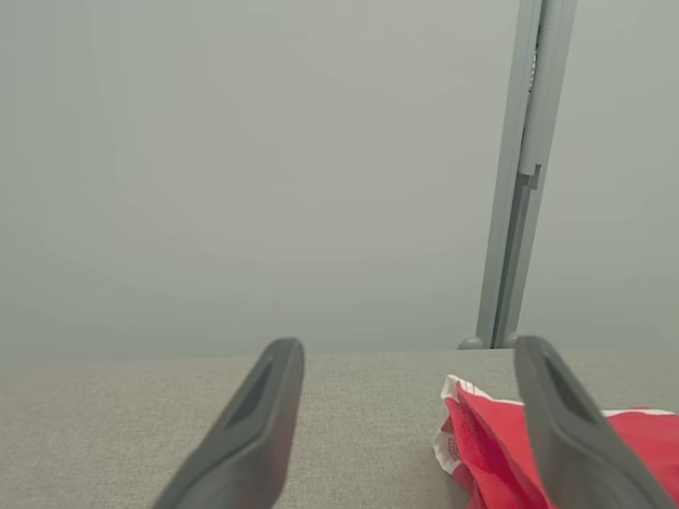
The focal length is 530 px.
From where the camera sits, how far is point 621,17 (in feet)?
2.240

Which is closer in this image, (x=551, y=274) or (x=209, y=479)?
(x=209, y=479)

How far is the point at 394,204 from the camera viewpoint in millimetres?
711

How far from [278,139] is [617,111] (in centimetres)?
45.8

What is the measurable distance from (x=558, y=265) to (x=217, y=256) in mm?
478

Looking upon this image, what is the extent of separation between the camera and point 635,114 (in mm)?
712

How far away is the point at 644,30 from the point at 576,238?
0.288 meters

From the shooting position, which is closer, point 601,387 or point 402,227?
point 601,387

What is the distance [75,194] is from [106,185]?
37 mm

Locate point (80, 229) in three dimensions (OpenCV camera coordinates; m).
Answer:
(-0.304, -0.027, 0.684)

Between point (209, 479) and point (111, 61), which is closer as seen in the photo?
point (209, 479)

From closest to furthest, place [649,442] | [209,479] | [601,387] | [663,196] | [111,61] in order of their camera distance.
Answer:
[209,479]
[649,442]
[601,387]
[111,61]
[663,196]

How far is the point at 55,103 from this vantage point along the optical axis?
651mm

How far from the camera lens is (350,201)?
2.314 ft

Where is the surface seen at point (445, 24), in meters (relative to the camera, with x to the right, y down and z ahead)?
(0.130, -0.279, 0.668)

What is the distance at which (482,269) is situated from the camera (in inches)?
29.26

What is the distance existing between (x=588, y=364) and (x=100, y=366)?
41.2cm

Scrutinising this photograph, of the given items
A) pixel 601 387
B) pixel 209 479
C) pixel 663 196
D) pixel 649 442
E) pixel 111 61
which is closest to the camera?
pixel 209 479

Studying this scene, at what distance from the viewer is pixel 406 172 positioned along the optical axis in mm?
703

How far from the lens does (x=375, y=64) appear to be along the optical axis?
2.204 ft

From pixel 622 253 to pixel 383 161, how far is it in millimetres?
390

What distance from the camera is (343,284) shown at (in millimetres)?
728

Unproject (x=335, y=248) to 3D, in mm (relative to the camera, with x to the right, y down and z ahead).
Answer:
(-5, -7, 717)
